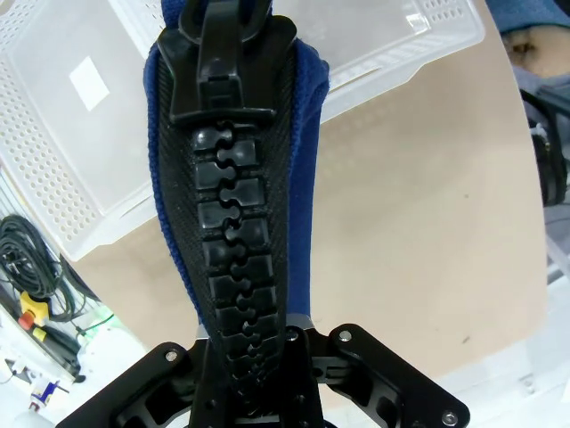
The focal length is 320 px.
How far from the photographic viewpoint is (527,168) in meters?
0.242

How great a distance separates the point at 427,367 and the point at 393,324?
0.327 feet

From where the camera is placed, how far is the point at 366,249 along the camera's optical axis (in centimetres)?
33.8

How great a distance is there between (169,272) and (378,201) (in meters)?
0.234

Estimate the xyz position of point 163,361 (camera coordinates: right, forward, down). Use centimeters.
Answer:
(-3.7, 9.4, 4.4)

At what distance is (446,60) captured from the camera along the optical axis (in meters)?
0.232

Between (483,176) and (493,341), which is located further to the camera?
(493,341)

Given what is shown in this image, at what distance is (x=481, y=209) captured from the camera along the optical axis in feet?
0.907

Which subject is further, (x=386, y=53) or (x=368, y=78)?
(x=386, y=53)

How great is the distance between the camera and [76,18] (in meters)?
0.228

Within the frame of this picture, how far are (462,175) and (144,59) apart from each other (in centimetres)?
30.9

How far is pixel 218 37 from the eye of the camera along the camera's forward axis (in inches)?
2.44

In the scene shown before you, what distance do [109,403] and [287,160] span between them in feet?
0.276

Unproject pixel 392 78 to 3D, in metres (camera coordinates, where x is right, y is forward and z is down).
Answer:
(0.064, 0.164, -0.082)

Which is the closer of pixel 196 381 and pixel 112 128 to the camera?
pixel 196 381

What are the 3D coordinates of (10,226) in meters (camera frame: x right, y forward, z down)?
(-0.528, 0.480, 0.005)

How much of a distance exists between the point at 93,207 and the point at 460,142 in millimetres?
372

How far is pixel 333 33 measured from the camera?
255 mm

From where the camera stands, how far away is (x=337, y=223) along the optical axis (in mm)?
335

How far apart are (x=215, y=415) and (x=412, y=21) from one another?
30.3cm

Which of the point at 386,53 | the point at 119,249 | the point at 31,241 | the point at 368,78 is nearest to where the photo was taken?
the point at 368,78

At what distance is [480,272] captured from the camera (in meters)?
0.307

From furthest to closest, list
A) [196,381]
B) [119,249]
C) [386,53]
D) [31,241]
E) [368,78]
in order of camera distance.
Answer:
[31,241] → [119,249] → [386,53] → [368,78] → [196,381]
